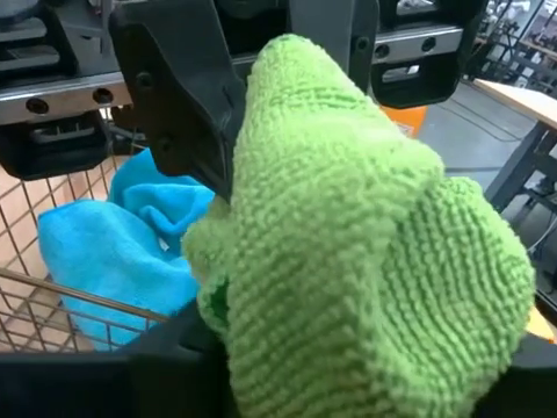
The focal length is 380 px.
### So which is further, point (446, 34) or point (168, 41)? Answer in a sentence.
In terms of distance to the camera, between point (446, 34) and point (168, 41) the larger belongs to point (446, 34).

### depth from camera for point (498, 206)
Round it. Tell me briefly.
Point (498, 206) has a depth from the camera of 243 centimetres.

### Estimate the true distance between point (168, 41) and point (143, 101). Round it. Answer in a sentence.
The segment joining point (168, 41) and point (143, 101) has a length of 2 centimetres.

### Which lies at the greater depth: point (143, 101) or point (484, 265)? Answer in a sentence.
Between point (143, 101) and point (484, 265), the more distant from the lens is point (143, 101).

### Give me the depth of point (168, 207). Round it. Tell me briefly.
The z-distance from the camera to point (168, 207) is 39 centimetres.

### Looking at this photo, what's the depth of point (366, 208)? Round it. Tell me briefly.
In camera coordinates, point (366, 208) has a depth of 5 centimetres.

